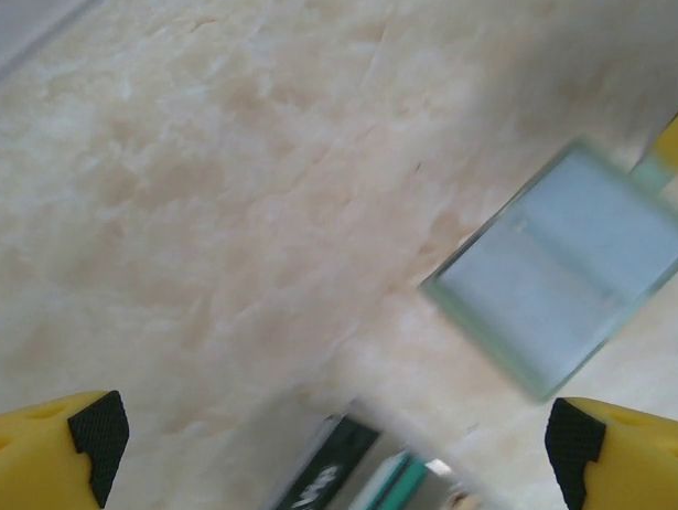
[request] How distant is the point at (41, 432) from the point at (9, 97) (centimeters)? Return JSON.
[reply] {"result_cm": 49.0}
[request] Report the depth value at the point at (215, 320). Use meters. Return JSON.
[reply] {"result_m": 0.319}
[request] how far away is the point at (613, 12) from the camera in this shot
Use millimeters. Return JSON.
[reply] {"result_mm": 342}
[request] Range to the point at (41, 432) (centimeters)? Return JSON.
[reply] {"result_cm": 7.0}
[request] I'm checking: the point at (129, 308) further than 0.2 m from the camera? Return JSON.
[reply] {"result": true}
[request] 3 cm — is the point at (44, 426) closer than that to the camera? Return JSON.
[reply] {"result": false}
